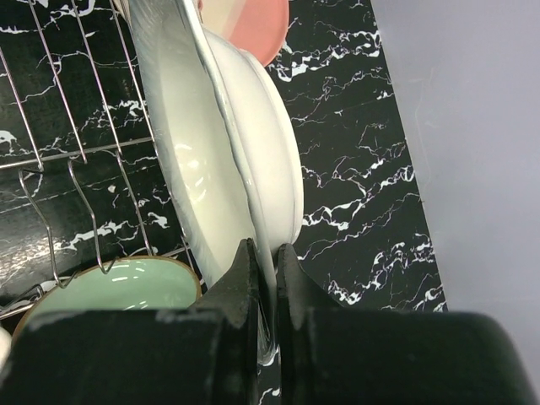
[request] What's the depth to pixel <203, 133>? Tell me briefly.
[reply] About 20.6 centimetres.
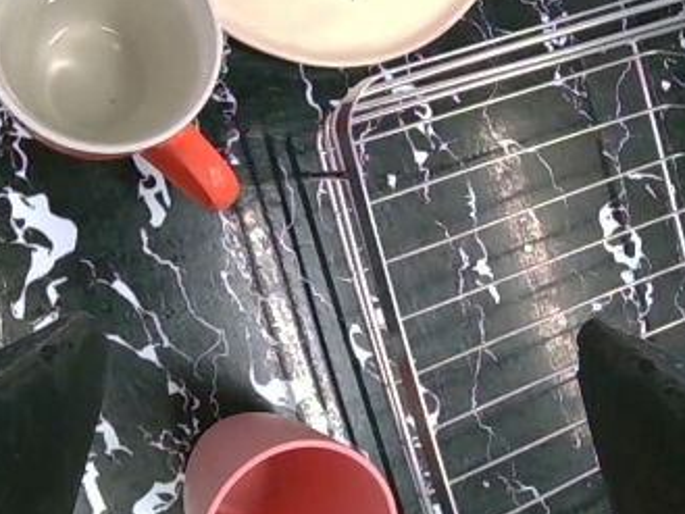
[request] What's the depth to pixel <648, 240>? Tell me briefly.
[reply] About 48.2 centimetres.
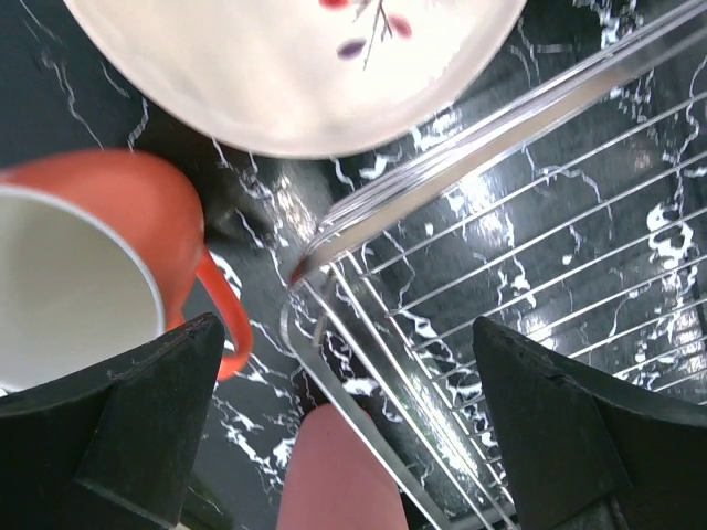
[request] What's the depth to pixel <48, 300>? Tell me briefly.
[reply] About 18.2 centimetres.
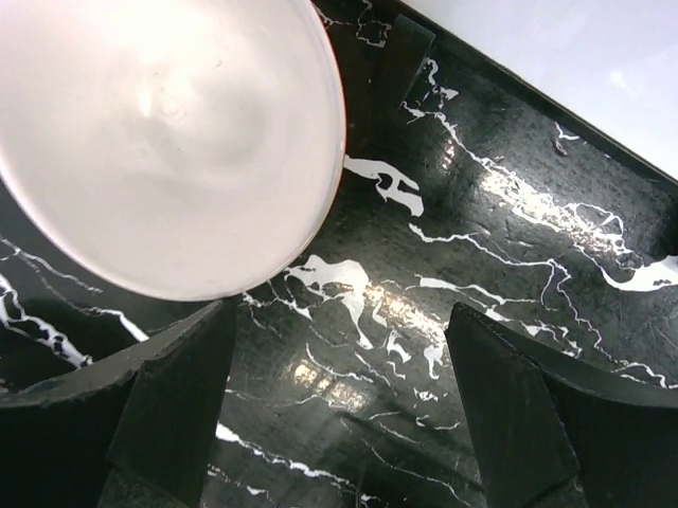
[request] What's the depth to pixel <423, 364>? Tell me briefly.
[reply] About 20.9 centimetres.
